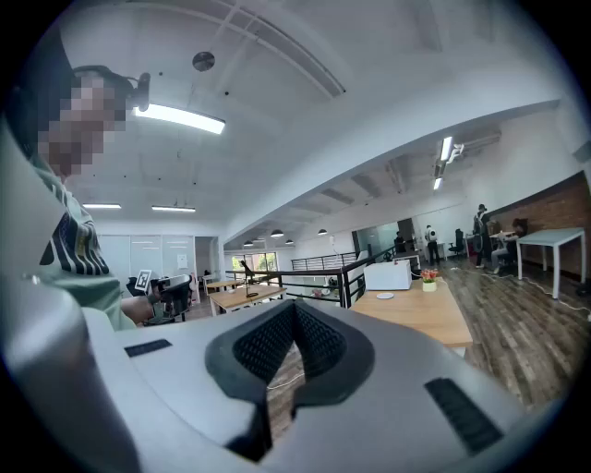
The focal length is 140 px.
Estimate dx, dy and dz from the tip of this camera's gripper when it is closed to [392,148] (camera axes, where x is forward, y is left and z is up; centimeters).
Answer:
(101.8, -98.5, 93.2)

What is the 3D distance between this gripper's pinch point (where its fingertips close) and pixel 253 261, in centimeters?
779.2

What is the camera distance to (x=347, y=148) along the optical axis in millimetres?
1518

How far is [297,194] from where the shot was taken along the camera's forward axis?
2.127 meters

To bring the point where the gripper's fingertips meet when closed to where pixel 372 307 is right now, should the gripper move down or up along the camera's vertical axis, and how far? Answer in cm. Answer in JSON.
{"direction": "down", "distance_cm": 53.2}

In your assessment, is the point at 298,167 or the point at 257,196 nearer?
the point at 298,167

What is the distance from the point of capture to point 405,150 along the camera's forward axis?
3.644 ft

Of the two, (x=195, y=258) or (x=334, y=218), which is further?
(x=334, y=218)

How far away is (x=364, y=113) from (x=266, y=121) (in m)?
1.749

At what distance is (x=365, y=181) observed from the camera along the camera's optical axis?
4.749m

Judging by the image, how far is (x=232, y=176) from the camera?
375.2 cm

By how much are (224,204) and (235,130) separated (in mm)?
3308

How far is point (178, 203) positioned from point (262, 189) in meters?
3.385

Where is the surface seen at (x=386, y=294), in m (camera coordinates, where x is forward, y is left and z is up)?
(1.117, -0.837, -0.565)

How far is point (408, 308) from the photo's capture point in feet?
2.528

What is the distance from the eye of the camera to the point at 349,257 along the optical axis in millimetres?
7414

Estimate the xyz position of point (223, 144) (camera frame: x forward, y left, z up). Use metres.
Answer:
(2.511, 1.612, 1.948)

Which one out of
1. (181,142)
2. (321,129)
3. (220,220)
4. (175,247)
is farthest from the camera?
(220,220)

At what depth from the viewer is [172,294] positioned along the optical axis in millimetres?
285

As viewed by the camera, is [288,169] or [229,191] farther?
[229,191]

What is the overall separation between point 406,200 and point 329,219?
4296 mm

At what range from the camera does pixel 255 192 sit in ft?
10.712

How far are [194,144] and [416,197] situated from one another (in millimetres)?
8143

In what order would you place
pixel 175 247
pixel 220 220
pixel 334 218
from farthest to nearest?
1. pixel 334 218
2. pixel 220 220
3. pixel 175 247

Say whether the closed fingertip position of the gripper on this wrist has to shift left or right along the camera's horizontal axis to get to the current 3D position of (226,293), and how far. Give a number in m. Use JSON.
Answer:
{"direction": "left", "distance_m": 1.178}

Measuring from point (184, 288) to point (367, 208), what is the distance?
7.794 m

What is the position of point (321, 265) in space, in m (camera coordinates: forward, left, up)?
(8.053, -1.458, -1.866)
